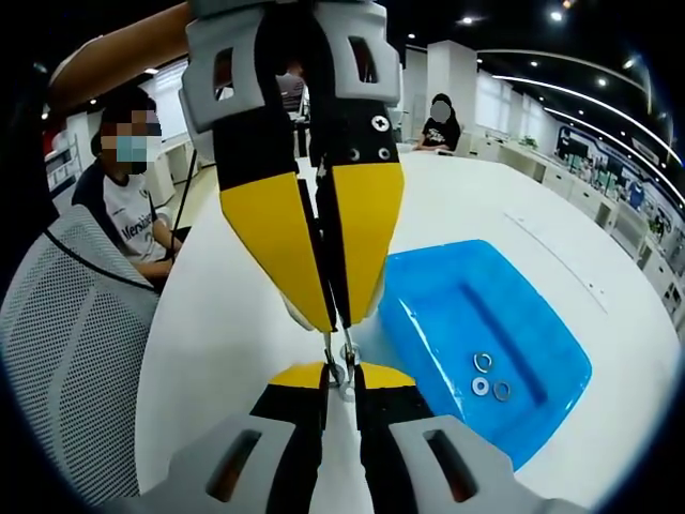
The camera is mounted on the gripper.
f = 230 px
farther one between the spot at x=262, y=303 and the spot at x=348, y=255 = spot at x=262, y=303
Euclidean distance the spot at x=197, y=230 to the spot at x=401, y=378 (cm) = 35.3
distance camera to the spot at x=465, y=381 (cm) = 13.2
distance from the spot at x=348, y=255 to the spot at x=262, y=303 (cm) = 16.2
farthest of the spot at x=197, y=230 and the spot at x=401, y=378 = spot at x=197, y=230
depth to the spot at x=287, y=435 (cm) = 5.0
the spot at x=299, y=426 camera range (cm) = 5.6
